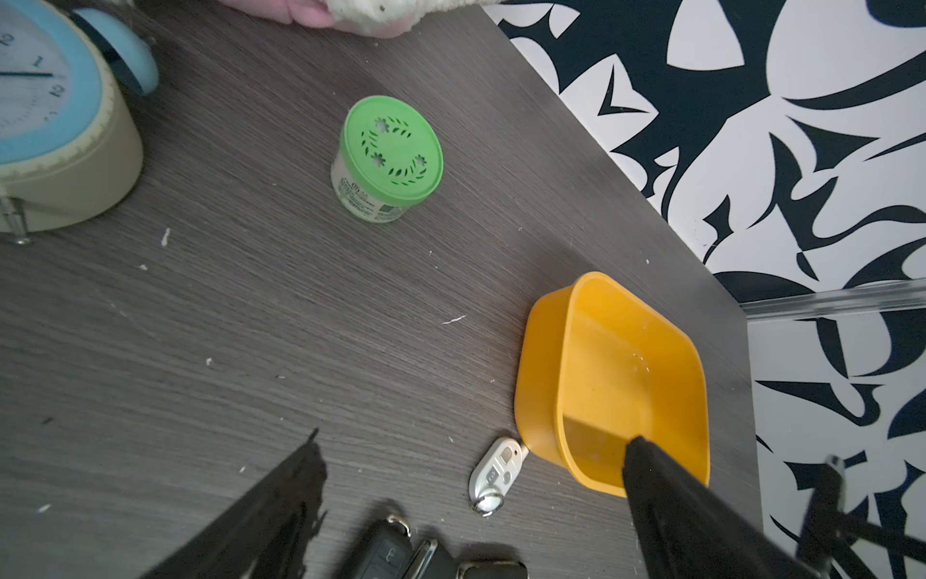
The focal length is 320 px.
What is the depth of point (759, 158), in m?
0.476
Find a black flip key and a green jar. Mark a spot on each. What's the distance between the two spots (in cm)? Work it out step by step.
Black flip key: pixel (381, 558), depth ≈ 19.1 cm
Green jar: pixel (387, 167), depth ≈ 20.9 cm
Gap in the image plane ≈ 22.2 cm
Depth gap = 20.9 − 19.1 = 1.8 cm
Straight-line distance = √(gap in the image plane² + depth gap²) = √(22.2² + 1.8²) = 22.3 cm
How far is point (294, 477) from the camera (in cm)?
8.3
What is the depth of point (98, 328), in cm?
15.6
